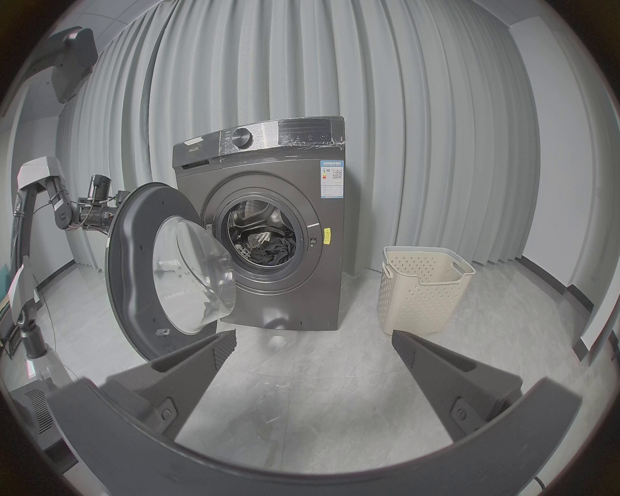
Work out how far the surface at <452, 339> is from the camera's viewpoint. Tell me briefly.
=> From the lens, the surface at <452, 339> is about 595 mm away.
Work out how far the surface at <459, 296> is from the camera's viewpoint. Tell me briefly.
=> From the lens, the surface at <459, 296> is about 555 mm away.
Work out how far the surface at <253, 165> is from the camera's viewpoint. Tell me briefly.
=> From the lens, the surface at <253, 165> is about 460 mm away.
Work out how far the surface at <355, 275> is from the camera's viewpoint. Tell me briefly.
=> From the lens, the surface at <355, 275> is about 1178 mm away.
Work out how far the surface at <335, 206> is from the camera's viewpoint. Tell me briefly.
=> From the lens, the surface at <335, 206> is about 501 mm away.
